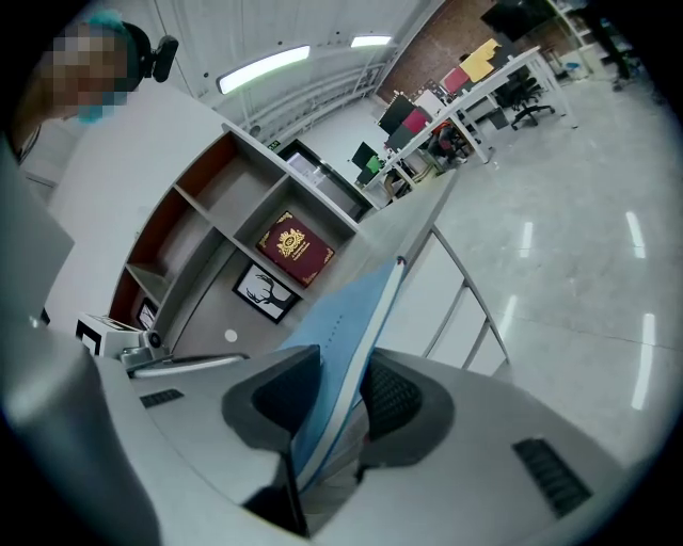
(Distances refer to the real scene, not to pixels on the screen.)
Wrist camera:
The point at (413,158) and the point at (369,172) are 87 cm apart.
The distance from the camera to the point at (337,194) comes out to 334 cm.
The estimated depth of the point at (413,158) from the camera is 217 cm.
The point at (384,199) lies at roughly 344 cm from the camera.
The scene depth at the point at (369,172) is 277 cm.
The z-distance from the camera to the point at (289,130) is 261 cm.
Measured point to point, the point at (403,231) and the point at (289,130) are 389 cm apart.
